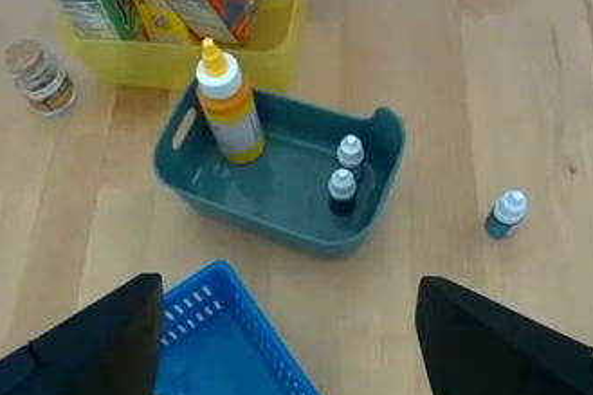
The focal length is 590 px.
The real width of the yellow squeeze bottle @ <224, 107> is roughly 36 mm.
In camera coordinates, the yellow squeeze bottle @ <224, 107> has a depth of 380 mm.
